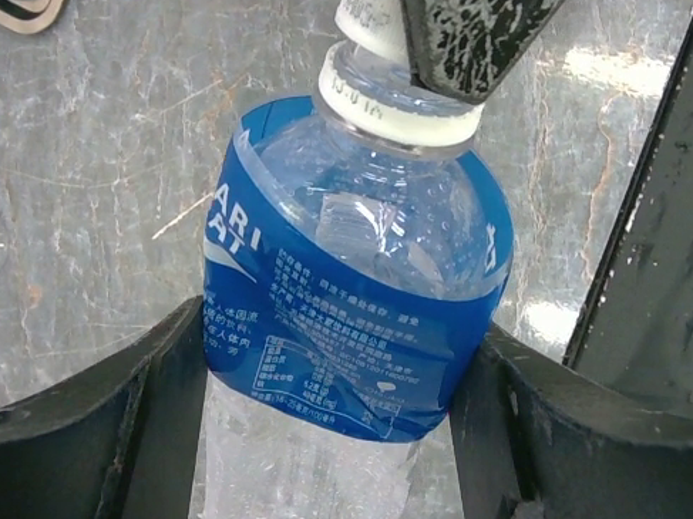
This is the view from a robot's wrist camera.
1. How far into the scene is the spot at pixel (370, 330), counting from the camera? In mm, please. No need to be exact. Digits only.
106
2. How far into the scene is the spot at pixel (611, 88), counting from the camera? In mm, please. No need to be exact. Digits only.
367
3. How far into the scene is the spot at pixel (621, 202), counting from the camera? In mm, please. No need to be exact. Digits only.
377
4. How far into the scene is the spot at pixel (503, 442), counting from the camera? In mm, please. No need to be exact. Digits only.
95
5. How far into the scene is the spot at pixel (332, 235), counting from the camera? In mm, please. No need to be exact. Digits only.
99
